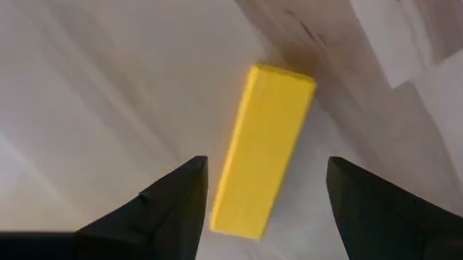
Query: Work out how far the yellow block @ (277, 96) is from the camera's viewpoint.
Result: roughly 13.8 centimeters
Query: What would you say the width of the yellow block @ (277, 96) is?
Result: roughly 2.9 centimeters
